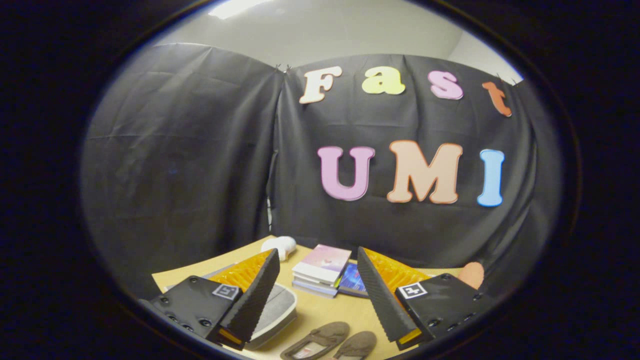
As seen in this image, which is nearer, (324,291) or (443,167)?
(324,291)

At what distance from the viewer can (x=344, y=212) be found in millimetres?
844

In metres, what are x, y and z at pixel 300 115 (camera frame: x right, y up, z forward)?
(-0.148, 0.488, 0.884)

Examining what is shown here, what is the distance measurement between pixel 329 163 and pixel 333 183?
0.118 m

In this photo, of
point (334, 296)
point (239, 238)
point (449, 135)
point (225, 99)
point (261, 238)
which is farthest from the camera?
point (261, 238)

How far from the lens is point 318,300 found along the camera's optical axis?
41.8cm

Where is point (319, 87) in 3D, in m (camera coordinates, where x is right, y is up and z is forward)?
(-0.031, 0.659, 0.789)

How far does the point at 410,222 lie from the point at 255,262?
2.434ft

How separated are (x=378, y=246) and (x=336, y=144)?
0.642 m

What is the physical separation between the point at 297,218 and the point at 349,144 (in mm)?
589

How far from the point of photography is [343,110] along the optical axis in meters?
0.752

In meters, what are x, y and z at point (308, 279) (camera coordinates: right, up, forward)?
(-0.054, -0.342, 0.446)

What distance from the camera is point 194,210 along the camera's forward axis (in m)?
0.603

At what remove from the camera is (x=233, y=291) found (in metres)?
0.059

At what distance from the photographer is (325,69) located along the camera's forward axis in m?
0.747

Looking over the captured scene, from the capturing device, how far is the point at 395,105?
623mm

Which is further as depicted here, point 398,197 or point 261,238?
point 261,238

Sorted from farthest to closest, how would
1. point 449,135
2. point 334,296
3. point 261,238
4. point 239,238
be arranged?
1. point 261,238
2. point 239,238
3. point 449,135
4. point 334,296

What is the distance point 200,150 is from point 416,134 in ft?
3.269

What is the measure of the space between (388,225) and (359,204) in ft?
0.614

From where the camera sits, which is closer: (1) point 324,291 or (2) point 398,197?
(1) point 324,291

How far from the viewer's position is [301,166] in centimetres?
92.5

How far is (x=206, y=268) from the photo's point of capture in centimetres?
49.7
